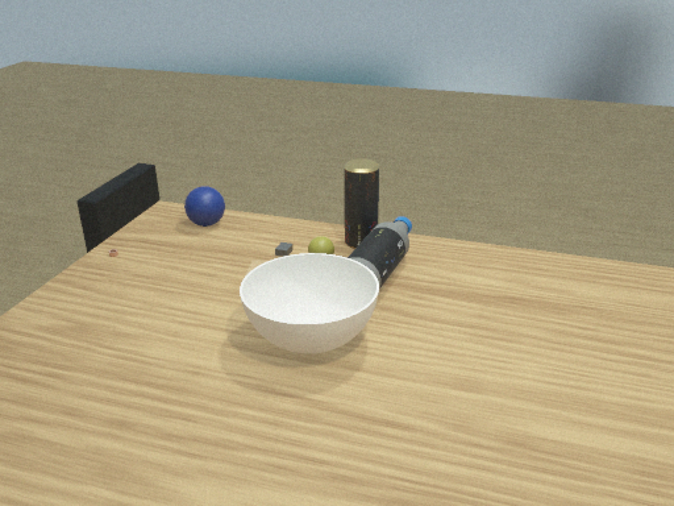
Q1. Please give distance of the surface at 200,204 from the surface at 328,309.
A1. 33 centimeters

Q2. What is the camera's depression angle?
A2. 28°

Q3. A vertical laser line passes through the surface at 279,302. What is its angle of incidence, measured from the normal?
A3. 50°

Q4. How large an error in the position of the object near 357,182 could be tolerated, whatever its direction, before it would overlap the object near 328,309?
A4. 15 centimeters

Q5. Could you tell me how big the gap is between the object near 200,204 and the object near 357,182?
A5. 21 centimeters

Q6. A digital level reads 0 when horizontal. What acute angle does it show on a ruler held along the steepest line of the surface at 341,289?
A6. 59°

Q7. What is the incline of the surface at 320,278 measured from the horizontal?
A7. 65°

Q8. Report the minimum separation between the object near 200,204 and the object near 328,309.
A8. 27 centimeters

